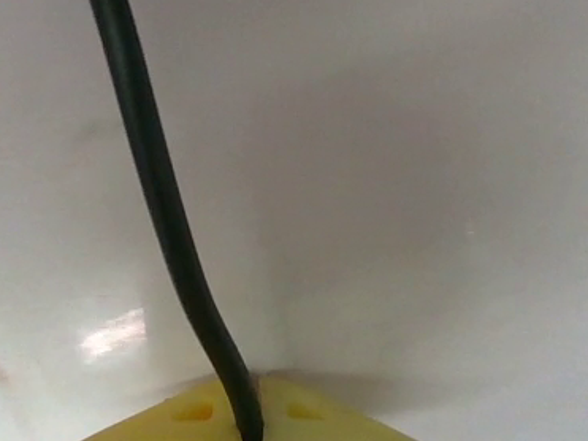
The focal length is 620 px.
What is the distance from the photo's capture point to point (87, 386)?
9.5 centimetres

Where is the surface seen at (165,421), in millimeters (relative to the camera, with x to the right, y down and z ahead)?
(-16, 25, 78)

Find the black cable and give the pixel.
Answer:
[138,115]

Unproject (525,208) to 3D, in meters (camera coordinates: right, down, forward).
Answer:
(0.029, -0.002, 0.082)

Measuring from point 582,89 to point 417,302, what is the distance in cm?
3.4

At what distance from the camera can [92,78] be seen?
0.073m

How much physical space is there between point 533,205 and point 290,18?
39mm

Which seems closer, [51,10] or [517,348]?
[51,10]

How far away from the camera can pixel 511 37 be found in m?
0.072

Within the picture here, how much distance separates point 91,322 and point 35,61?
3.8cm

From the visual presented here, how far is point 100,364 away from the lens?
0.305ft

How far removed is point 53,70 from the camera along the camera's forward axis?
73mm

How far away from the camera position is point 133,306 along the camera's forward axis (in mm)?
88

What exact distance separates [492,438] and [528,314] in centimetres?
2.3

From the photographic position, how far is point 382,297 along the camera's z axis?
0.088 m

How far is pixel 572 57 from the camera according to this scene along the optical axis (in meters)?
0.073

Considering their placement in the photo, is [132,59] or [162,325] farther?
[162,325]

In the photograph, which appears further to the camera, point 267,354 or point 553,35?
point 267,354
